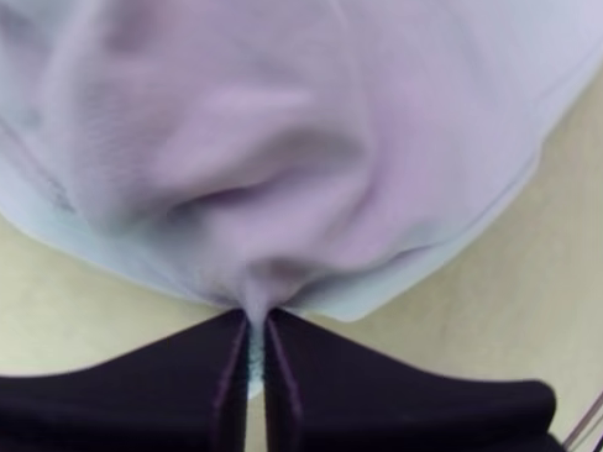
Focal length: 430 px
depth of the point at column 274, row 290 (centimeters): 10.9
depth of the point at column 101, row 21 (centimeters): 8.4
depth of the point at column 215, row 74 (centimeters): 10.1
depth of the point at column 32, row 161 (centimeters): 8.9
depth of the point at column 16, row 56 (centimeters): 8.2
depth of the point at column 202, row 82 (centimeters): 10.0
